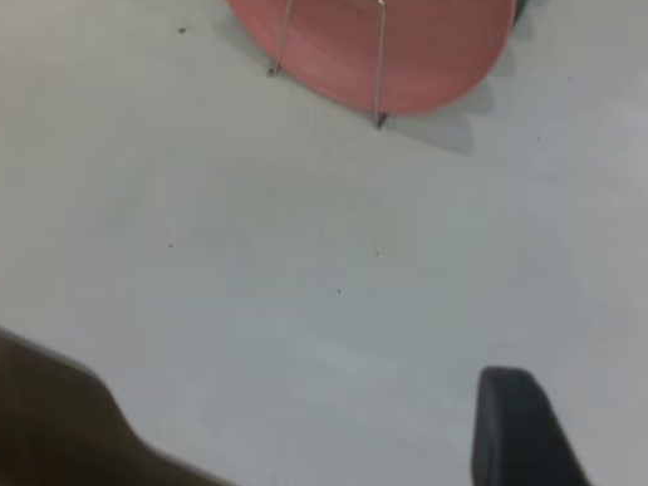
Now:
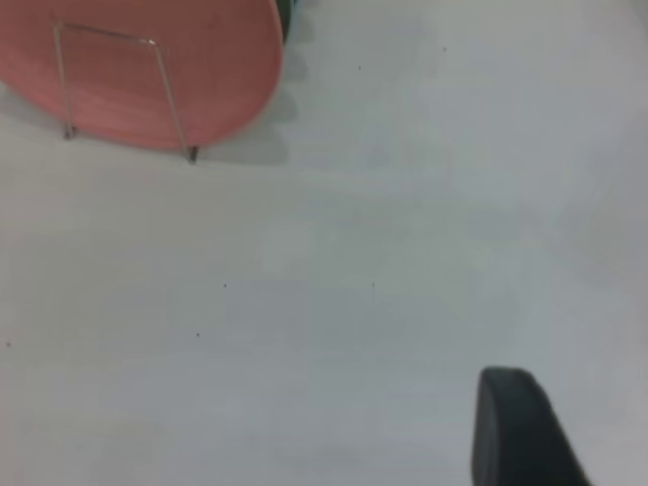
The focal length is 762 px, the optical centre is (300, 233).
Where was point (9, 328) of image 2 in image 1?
[175, 231]
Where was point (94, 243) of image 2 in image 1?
[269, 177]
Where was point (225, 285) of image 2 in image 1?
[377, 253]
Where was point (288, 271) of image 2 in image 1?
[441, 258]
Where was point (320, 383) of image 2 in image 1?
[443, 374]
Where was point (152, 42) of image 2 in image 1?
[381, 1]
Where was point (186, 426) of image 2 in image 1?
[306, 371]
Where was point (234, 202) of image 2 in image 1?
[407, 177]
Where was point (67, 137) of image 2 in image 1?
[270, 73]
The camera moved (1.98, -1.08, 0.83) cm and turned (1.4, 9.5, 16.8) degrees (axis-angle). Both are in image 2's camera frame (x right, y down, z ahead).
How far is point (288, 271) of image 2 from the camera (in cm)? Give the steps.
In image 1: (441, 258)
Lens distortion: small
Without the rotation = (441, 258) rotated by (-1.4, -9.5, -16.8) degrees = (319, 253)
Shift in x = 319 - 288 = 31 px
Pixels from centre = 319 - 300 = 19 px
Depth = (focal length * move right - pixels from centre * move ahead) / shift = (762 * 1.98 - 19 * 0.83) / 31 = (1508.76 - 15.77) / 31 = 1492.99 / 31 = 48.2 cm
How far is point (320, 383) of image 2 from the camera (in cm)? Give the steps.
In image 1: (443, 374)
Lens distortion: small
Without the rotation = (443, 374) rotated by (-1.4, -9.5, -16.8) degrees = (354, 361)
Shift in x = 354 - 320 = 34 px
Pixels from centre = 354 - 300 = 54 px
Depth = (focal length * move right - pixels from centre * move ahead) / shift = (762 * 1.98 - 54 * 0.83) / 34 = (1508.76 - 44.82) / 34 = 1463.94 / 34 = 43.1 cm
